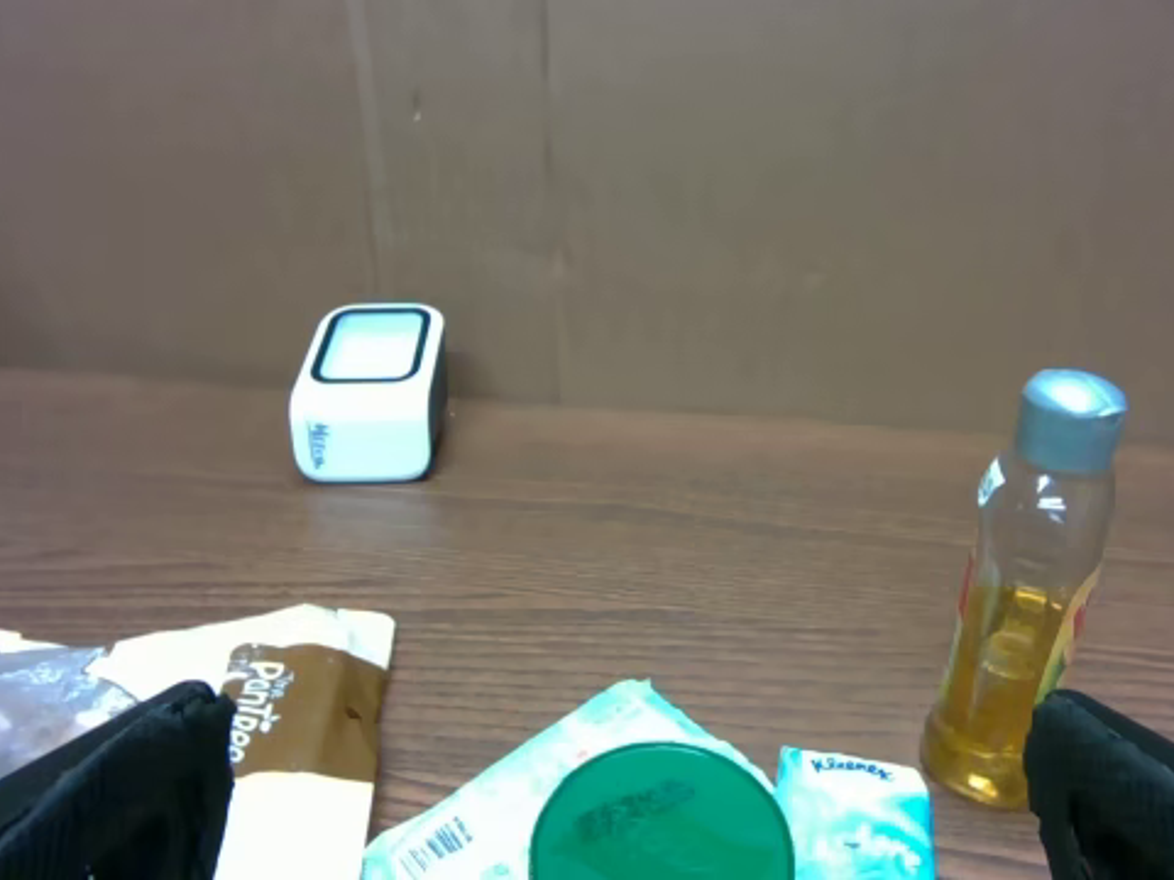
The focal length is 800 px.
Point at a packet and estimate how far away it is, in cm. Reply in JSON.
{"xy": [854, 803], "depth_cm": 27.0}
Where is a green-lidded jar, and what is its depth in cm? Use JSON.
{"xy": [659, 815], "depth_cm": 18.9}
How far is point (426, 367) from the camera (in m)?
0.537
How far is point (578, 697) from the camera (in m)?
0.352
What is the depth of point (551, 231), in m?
0.599
